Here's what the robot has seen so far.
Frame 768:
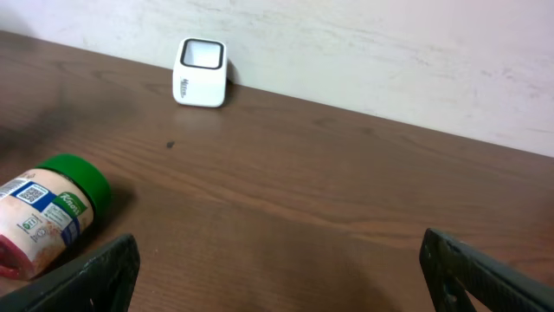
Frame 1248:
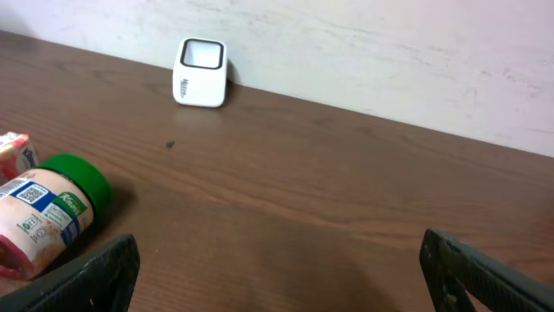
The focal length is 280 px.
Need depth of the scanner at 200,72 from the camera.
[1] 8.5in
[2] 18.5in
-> 2
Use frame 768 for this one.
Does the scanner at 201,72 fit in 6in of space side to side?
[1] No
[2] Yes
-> 2
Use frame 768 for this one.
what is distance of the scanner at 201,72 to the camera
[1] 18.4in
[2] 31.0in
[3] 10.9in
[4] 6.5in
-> 1
